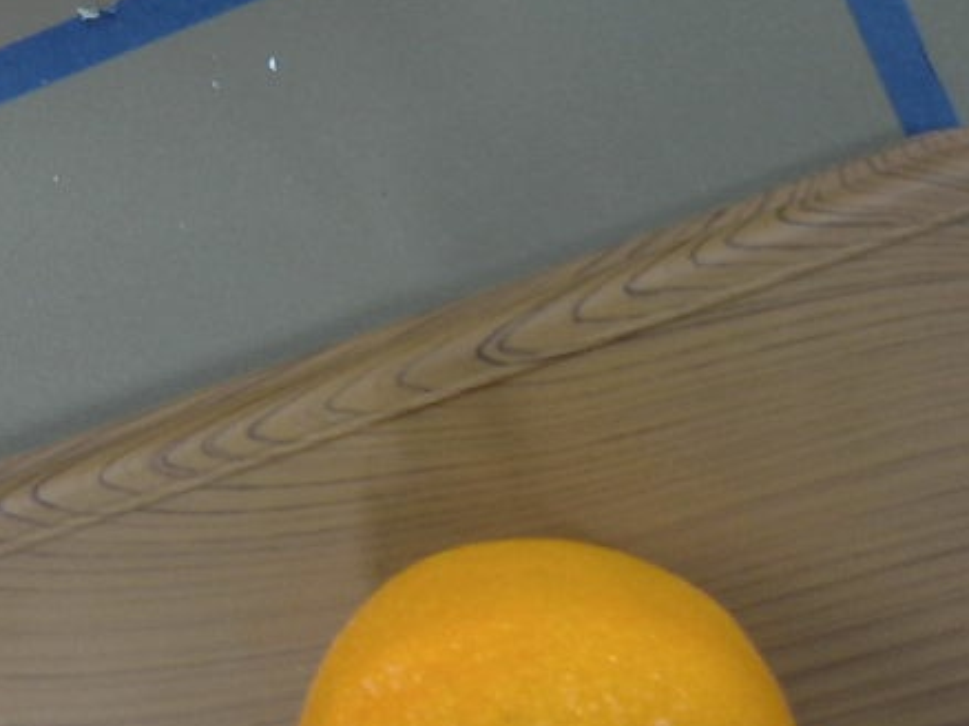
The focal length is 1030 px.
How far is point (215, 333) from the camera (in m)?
0.19
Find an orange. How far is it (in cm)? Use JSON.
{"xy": [525, 647], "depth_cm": 13.6}
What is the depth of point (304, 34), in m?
0.19
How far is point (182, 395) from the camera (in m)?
0.19
